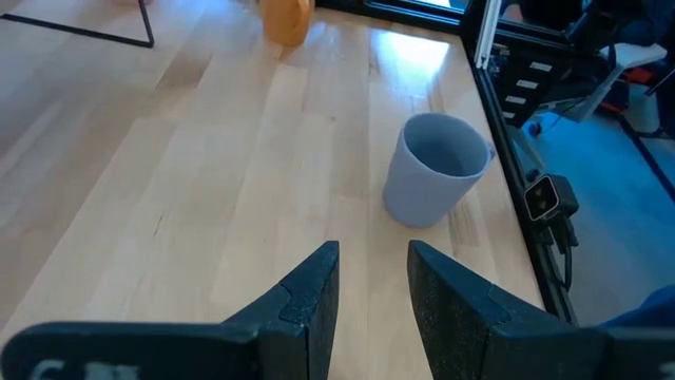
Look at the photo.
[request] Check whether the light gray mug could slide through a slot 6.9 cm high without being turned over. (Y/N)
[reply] N
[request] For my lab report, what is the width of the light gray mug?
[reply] I'd put it at 8.1 cm.
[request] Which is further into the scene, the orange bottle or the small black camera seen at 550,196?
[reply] the orange bottle
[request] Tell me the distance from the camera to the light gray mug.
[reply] Approximately 38.7 cm.
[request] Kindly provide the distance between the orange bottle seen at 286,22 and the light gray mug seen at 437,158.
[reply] Estimated: 32.3 cm.
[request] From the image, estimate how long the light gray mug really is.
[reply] I'd put the light gray mug at 12.4 cm.
